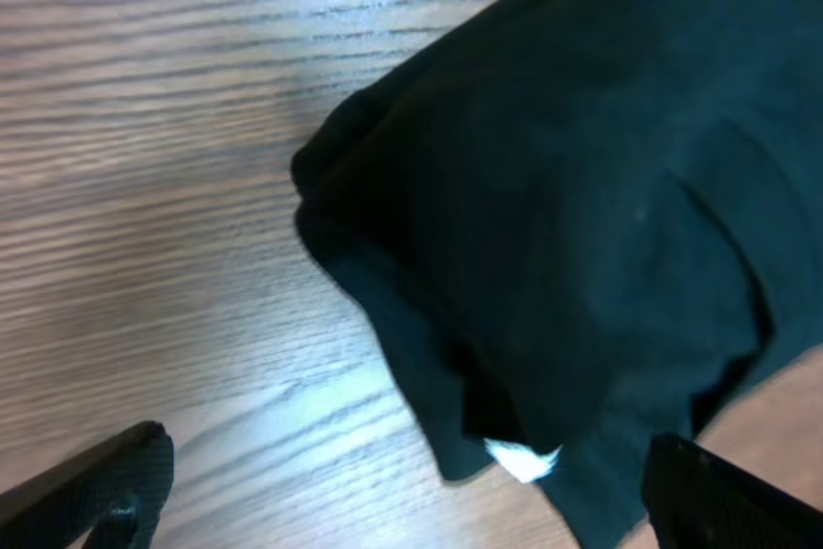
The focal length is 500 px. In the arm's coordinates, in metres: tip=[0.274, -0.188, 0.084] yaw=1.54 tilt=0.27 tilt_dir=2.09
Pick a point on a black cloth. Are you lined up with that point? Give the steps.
Black cloth: pixel (595, 218)
Spot straight below the gripper: (349, 289)
Gap right in the picture ≈ 0.092 m
Gap up in the picture ≈ 0.025 m
Picture right, in the arm's axes = (cos(yaw), sin(yaw)) = (cos(1.54), sin(1.54)) = (0.031, 1.000)
Picture up, in the arm's axes = (-sin(yaw), cos(yaw)) = (-1.000, 0.031)
Move = gap right × picture right + gap up × picture up = 0.092 × (0.031, 1.000) + 0.025 × (-1.000, 0.031) = (-0.022, 0.093) m
Target = tip + move = (0.274, -0.188) + (-0.022, 0.093) = (0.252, -0.095) m
Length of the move = √((-0.022)² + 0.093²) = 0.096 m
Lined up (within 0.02 m)? 0.096 ≥ 0.02, so no
